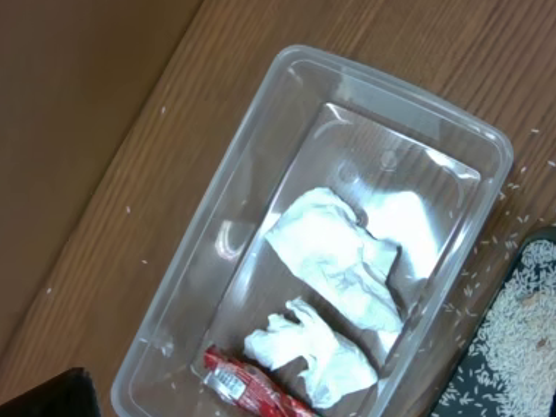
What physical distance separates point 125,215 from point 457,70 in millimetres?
356

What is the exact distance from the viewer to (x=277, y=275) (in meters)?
0.44

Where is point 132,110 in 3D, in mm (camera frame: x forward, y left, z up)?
(509, 149, 101)

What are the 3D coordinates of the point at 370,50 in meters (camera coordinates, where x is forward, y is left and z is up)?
(0.432, -0.086, 0.145)

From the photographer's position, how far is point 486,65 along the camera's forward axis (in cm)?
39.4

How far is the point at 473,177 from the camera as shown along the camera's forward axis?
38.9 centimetres

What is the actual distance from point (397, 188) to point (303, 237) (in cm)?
9.3

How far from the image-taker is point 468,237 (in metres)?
0.30

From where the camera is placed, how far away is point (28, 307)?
0.54 metres

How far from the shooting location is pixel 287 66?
14.01 inches

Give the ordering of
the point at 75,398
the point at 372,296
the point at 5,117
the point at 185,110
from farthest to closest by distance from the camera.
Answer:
the point at 185,110, the point at 5,117, the point at 372,296, the point at 75,398

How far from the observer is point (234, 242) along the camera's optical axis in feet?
1.41

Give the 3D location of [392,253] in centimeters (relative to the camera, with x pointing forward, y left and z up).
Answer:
(39.1, -9.7, -3.8)

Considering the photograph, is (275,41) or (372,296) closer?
(372,296)

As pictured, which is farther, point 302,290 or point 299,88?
point 302,290

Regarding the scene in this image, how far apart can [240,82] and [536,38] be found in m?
0.27

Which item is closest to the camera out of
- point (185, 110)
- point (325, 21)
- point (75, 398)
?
point (75, 398)

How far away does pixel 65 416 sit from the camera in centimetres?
8.7

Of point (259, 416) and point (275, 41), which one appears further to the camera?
point (275, 41)

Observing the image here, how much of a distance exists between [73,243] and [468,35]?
1.465ft

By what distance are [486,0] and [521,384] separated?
12.73 inches

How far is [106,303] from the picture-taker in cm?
50.9

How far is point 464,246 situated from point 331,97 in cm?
18.5
